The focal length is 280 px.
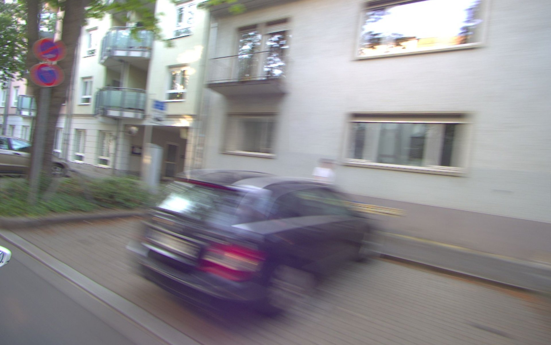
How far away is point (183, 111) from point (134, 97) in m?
3.24

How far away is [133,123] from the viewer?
1430 centimetres

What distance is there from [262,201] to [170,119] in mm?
11447

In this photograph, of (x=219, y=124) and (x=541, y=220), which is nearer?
(x=541, y=220)

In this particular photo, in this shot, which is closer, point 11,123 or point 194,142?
point 194,142

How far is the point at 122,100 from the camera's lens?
13790 millimetres

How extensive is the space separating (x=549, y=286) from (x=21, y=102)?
2802 centimetres

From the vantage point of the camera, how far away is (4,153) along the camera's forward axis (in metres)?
10.7

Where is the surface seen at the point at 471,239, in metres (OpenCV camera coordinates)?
(4.70, 1.39, 6.84)

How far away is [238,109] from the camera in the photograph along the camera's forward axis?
35.6 feet

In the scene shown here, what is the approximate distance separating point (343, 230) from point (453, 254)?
3866 mm

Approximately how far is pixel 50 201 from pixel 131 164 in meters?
10.5

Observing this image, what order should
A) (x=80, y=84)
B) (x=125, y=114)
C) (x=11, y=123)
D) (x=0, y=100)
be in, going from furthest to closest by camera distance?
(x=0, y=100) > (x=11, y=123) > (x=80, y=84) > (x=125, y=114)

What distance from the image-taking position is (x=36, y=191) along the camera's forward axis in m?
5.47

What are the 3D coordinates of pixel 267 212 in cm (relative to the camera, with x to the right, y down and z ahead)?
(-10, 32, 294)

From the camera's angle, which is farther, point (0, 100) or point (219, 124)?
point (0, 100)

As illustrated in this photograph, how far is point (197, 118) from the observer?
38.9ft

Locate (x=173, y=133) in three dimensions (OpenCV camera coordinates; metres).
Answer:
(-6.43, -2.78, 17.60)

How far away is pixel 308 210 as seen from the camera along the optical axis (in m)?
3.79

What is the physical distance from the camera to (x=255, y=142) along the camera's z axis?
14.2 m

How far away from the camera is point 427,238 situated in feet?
24.0

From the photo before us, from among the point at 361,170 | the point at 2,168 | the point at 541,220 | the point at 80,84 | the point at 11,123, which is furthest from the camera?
the point at 11,123

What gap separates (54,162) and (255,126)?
9.25 metres
